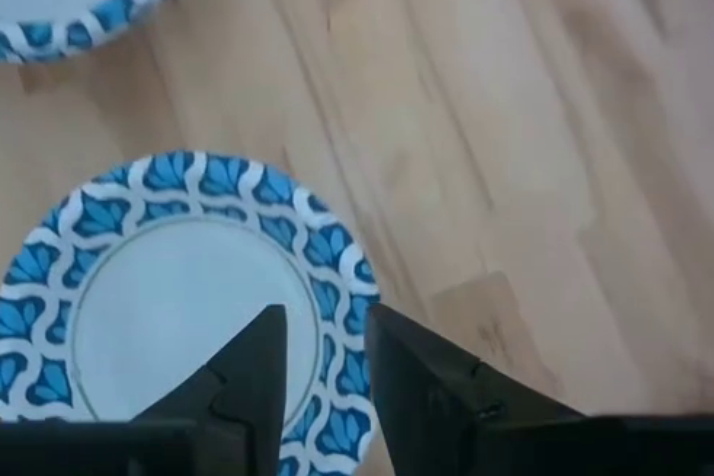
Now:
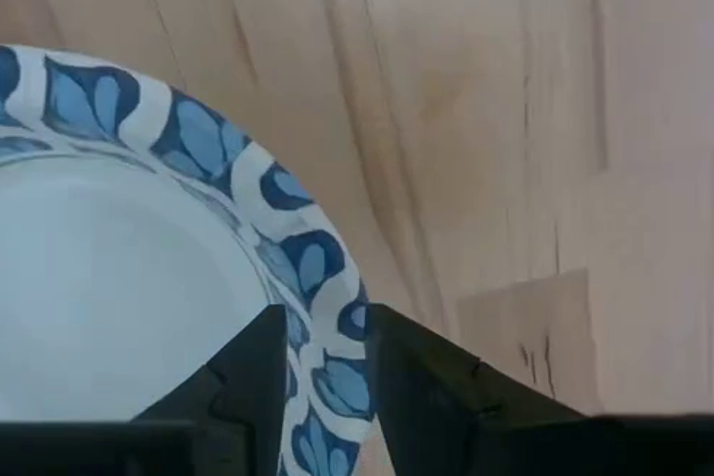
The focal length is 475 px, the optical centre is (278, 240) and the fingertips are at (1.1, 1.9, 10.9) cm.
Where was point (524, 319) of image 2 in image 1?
[476, 308]
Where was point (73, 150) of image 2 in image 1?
[200, 212]
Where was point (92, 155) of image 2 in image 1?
[209, 214]
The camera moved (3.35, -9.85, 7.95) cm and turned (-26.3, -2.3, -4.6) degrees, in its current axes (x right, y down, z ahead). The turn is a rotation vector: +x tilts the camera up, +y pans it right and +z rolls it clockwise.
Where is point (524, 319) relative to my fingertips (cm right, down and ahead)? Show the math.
In image 1: (476, 308)
Lens distortion: small
Corrected for the turn = (476, 308) rotated by (26.3, 2.3, 4.6) degrees = (509, 102)
Parallax in y = 102 - 319 = -217 px
Pixels from centre = 102 - 240 = -138 px
Depth = (focal length * move down - pixels from centre * move ahead) / parallax = (475 * (-9.85) - (-138) * 7.95) / (-217) = (-4678.75 - (-1097.1)) / (-217) = -3581.65 / (-217) = 16.5 cm
Right of the camera = (x - centre x) * depth / focal length = (524 - 278) * 16.5 / 475 = 8.5 cm
Down from the camera = (y - centre y) * depth / focal length = (319 - 240) * 16.5 / 475 = 2.7 cm
Offset = (right, down, depth) - fingertips = (8.5, 2.7, 16.5) - (1.1, 1.9, 10.9) = (7.4, 0.8, 5.6) cm
Is that point where the fingertips would close? no
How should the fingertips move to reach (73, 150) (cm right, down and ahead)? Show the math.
In image 1: (200, 212)
Lens distortion: small
Corrected for the turn = (200, 212) rotated by (26.3, 2.3, 4.6) degrees = (222, -36)
Parallax in y = -36 - 150 = -186 px
Pixels from centre = -36 - 240 = -276 px
Depth = (focal length * move down - pixels from centre * move ahead) / parallax = (475 * (-9.85) - (-276) * 7.95) / (-186) = (-4678.75 - (-2194.2)) / (-186) = -2484.55 / (-186) = 13.4 cm
Right of the camera = (x - centre x) * depth / focal length = (73 - 278) * 13.4 / 475 = -5.8 cm
Down from the camera = (y - centre y) * depth / focal length = (150 - 240) * 13.4 / 475 = -2.5 cm
Offset = (right, down, depth) - fingertips = (-5.8, -2.5, 13.4) - (1.1, 1.9, 10.9) = (-6.9, -4.4, 2.5) cm
Is that point where the fingertips would close? no
